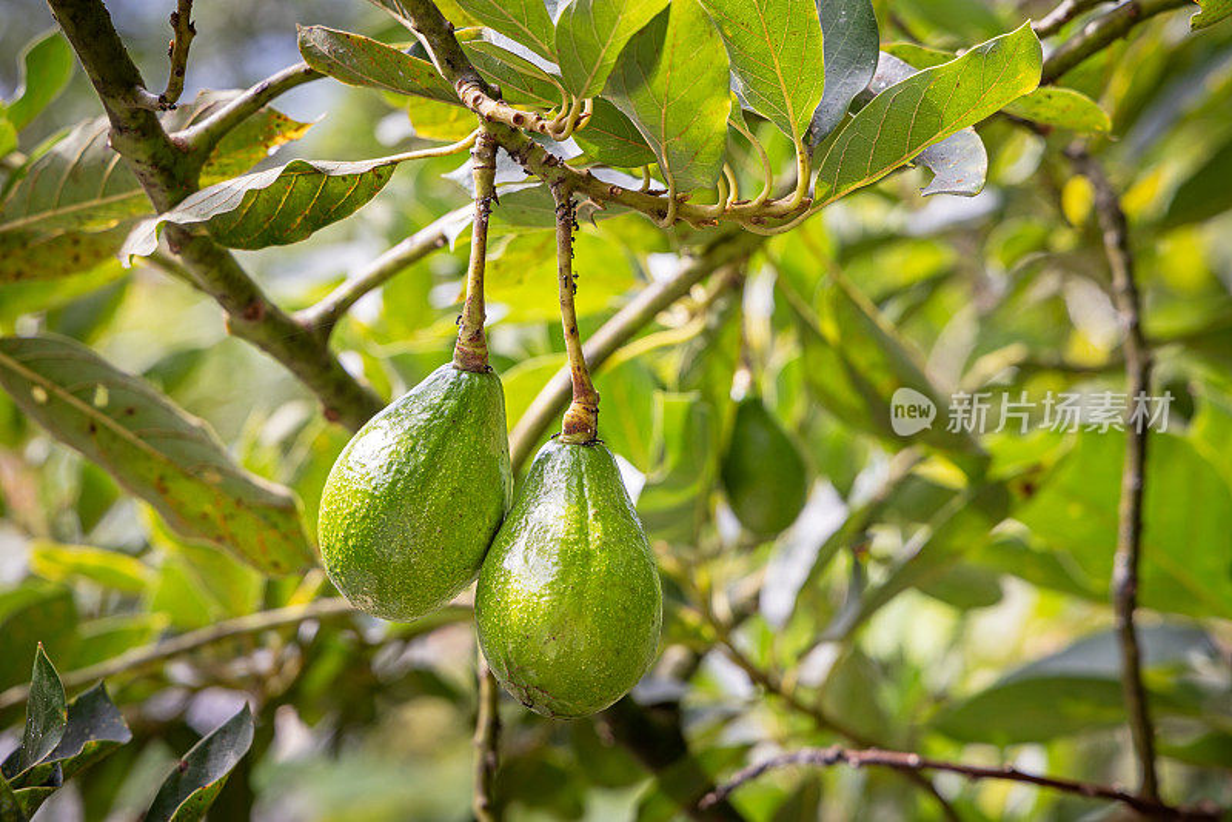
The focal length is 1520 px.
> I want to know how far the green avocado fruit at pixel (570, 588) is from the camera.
I'd say 20.7 inches.
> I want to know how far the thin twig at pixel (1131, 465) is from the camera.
I'd say 30.7 inches.
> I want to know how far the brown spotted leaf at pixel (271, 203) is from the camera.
I'd say 22.2 inches.
